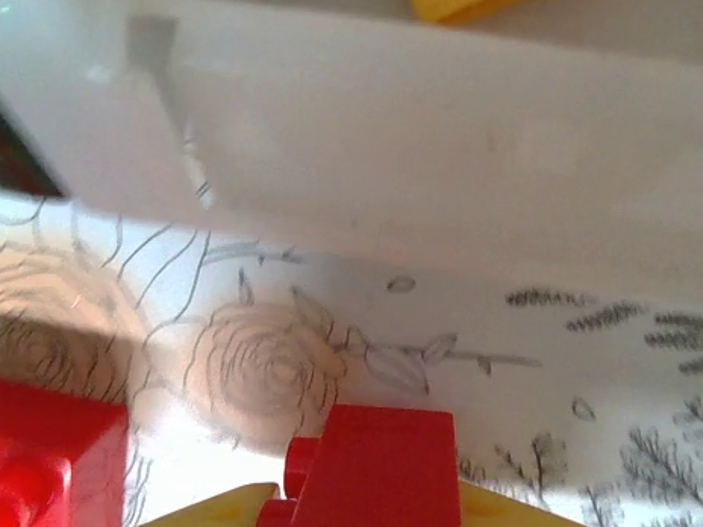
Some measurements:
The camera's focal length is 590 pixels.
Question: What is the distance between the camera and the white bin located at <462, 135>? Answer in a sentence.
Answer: The picture puts the white bin located at <462, 135> at a depth of 4.7 cm.

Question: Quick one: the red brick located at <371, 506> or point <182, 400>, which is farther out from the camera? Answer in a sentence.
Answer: In terms of distance to the camera, between point <182, 400> and the red brick located at <371, 506> the larger belongs to point <182, 400>.

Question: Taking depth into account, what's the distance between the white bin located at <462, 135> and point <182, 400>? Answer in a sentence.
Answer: The distance separating the white bin located at <462, 135> and point <182, 400> is roughly 7.6 cm.

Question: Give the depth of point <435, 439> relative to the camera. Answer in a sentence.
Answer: The camera sees point <435, 439> at a depth of 8.7 cm.

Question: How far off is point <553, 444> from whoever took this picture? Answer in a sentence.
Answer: Point <553, 444> sits 9.7 cm from the camera.

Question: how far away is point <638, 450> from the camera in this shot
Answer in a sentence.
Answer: The camera depth at point <638, 450> is 9.6 cm.

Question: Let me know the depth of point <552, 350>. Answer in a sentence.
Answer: From the viewpoint of this photo, point <552, 350> is 9.4 cm away.

